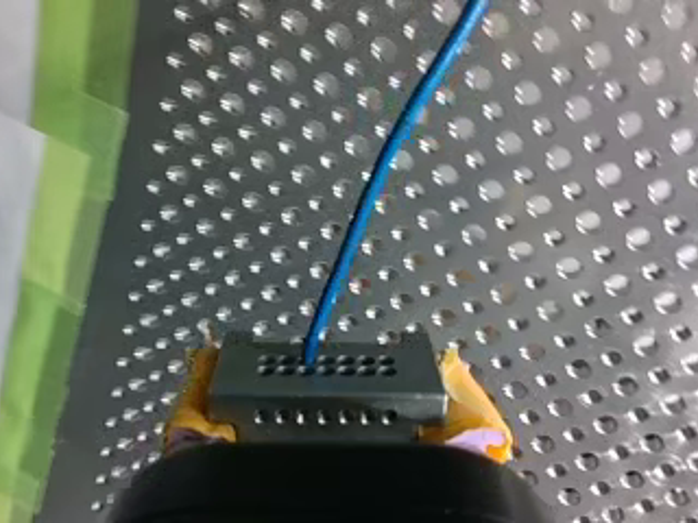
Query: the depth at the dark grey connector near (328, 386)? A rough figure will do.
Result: 119 mm
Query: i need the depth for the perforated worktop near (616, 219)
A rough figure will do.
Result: 270 mm
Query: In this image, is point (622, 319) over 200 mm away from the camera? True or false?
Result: True
